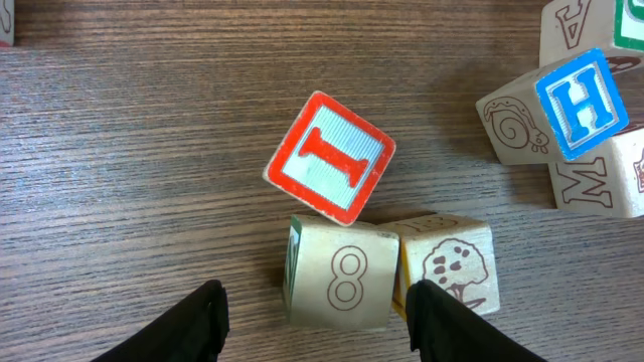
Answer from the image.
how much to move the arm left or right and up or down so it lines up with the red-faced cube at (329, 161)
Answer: Shift it 0.3 cm right and 3.6 cm up.
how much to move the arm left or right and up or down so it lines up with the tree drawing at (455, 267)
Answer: Shift it 4.2 cm right and 0.3 cm up.
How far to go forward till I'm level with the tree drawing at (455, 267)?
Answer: I'd say 0.9 cm.
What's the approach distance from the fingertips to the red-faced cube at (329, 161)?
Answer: The red-faced cube at (329, 161): 1.7 cm.
